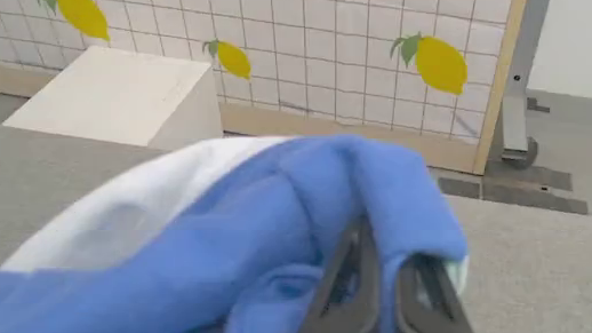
> how far is it pixel (424, 26) to pixel (536, 189)
[A] 10.4 centimetres
[B] 33.7 centimetres
[C] 18.8 centimetres
[D] 5.8 centimetres
B
> Please tell me the depth of pixel (258, 13) as seen from the camera.
[A] 87.0 centimetres
[B] 58.6 centimetres
A
> Would you say pixel (536, 189) is behind pixel (87, 181), depth-wise, from the camera's view?
[A] No
[B] Yes
B
> Pixel (87, 181) is how far from pixel (378, 5)?
[A] 26.3 centimetres
[B] 105.5 centimetres
[C] 52.7 centimetres
C
> Pixel (394, 42) vs pixel (513, 307): how much deeper into the scene is the first?
[A] 30.9 centimetres
[B] 18.5 centimetres
[C] 51.4 centimetres
C
> From where this photo was taken, how far away is pixel (378, 5)?
[A] 44.7 centimetres
[B] 80.1 centimetres
[C] 13.9 centimetres
[D] 25.0 centimetres
B
> distance pixel (394, 42) and pixel (513, 307)
[A] 30.6 centimetres
[B] 8.5 centimetres
[C] 16.2 centimetres
[D] 58.0 centimetres
D
> What distance separates pixel (424, 26) from the camera?
[A] 80.0 centimetres
[B] 230.2 centimetres
[C] 390.7 centimetres
[D] 135.7 centimetres
A
